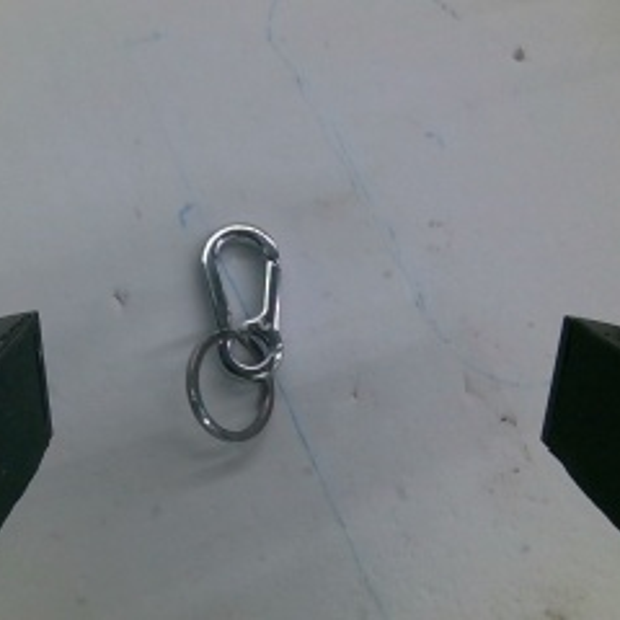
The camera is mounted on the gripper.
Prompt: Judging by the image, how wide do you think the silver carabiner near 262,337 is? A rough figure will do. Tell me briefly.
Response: The silver carabiner near 262,337 measures 20 millimetres across.

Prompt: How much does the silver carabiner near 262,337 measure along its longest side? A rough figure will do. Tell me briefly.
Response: At its longest, the silver carabiner near 262,337 measures roughly 50 millimetres.

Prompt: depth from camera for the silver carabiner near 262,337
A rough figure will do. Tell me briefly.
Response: The z-distance from the camera to the silver carabiner near 262,337 is 169 millimetres.

